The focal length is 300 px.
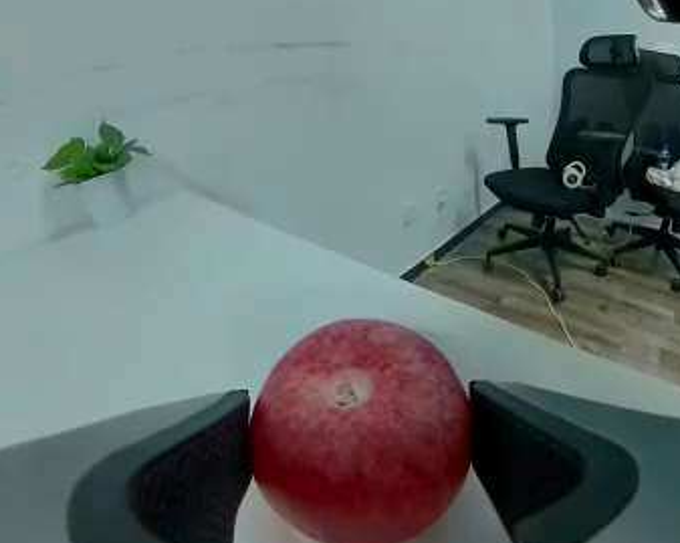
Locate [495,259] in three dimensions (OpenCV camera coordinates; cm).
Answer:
(88.1, -6.0, 160.3)

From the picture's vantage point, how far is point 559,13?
50.00 inches

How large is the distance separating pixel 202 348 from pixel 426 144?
131.1 cm

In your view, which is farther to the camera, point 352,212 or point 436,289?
point 436,289

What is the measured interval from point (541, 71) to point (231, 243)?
238.4 cm

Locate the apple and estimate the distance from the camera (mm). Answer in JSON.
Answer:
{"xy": [360, 430], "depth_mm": 67}

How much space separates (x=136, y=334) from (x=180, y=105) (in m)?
0.614

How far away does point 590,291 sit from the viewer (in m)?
1.233

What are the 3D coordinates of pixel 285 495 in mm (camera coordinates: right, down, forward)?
(-15, 61, 73)

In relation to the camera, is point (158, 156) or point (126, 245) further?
point (158, 156)

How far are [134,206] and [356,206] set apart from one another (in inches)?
29.18

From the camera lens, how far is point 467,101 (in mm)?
1363

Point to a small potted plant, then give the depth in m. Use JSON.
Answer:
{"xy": [99, 156], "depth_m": 0.466}

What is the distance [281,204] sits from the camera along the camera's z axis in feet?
2.930

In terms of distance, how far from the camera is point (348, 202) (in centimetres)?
107.2

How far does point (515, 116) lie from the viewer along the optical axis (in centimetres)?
178.4

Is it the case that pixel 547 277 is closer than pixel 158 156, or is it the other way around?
pixel 158 156

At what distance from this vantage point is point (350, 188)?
1051 mm

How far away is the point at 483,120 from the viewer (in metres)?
1.532
